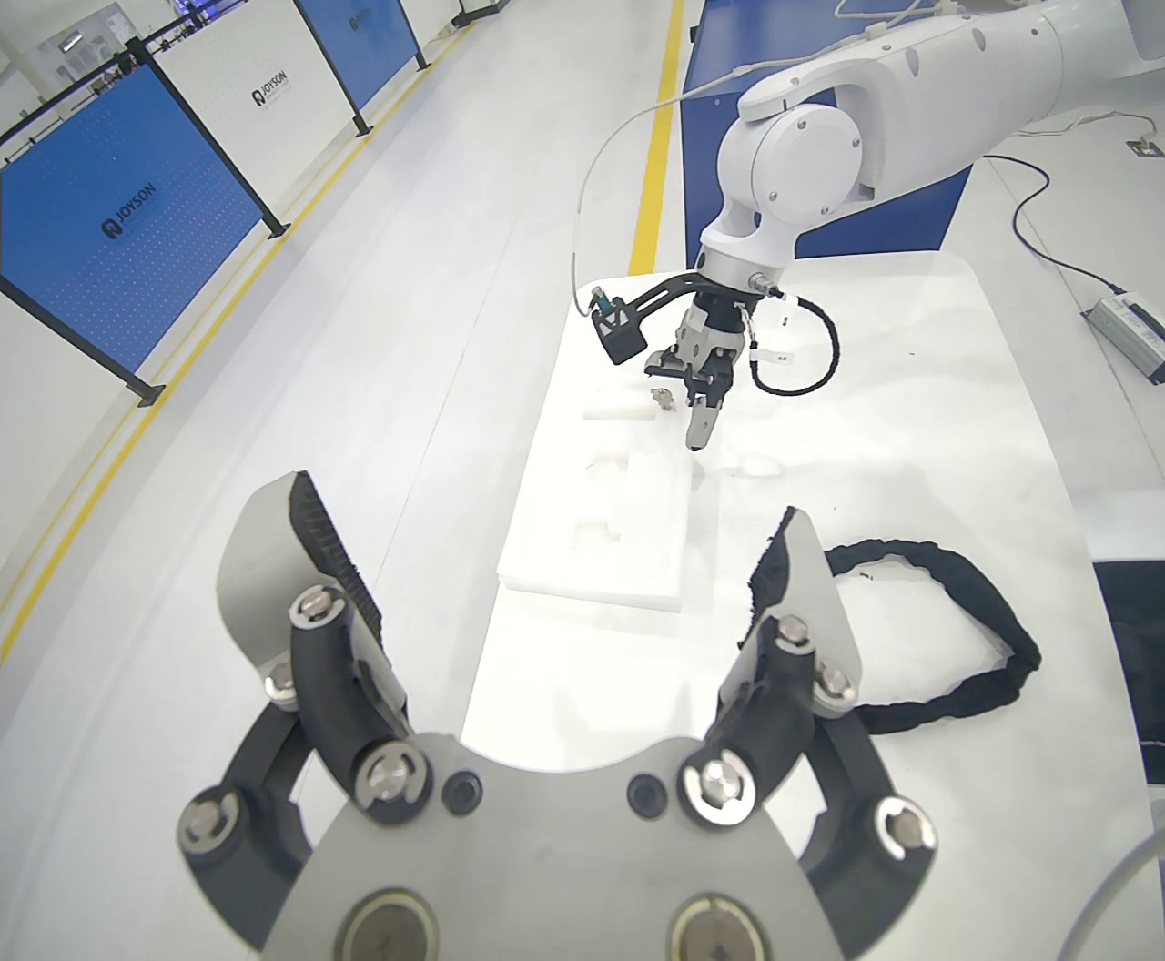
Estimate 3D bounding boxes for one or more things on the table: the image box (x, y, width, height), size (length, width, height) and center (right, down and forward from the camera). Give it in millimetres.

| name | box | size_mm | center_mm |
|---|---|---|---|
| black fabric loop | [826, 540, 215, 194] | [167, 157, 21] | [310, 131, 390] |

